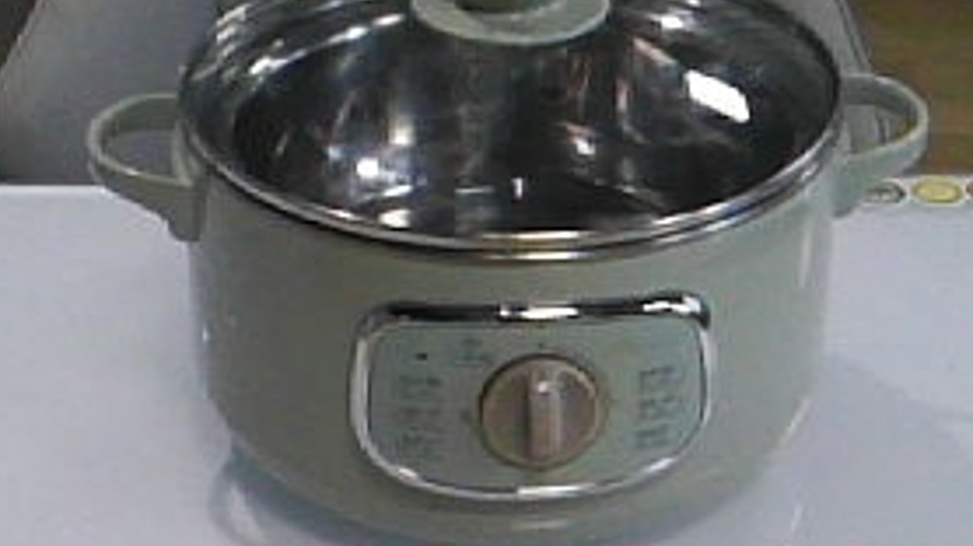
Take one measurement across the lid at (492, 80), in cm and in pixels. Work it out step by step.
True span: about 23.2 cm
Opposite edges: (187, 80), (834, 80)
Span in pixels = 834 - 187 = 647 px
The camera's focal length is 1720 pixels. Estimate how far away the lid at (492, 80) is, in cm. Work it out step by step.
Depth = focal length * true span / span in pixels = 1720 * 23.2 / 647 = 61.7 cm
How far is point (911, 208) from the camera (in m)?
0.840
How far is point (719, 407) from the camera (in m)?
0.596
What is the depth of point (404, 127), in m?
0.583
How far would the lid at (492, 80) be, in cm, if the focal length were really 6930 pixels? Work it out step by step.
Depth = focal length * true span / span in pixels = 6930 * 23.2 / 647 = 248.5 cm
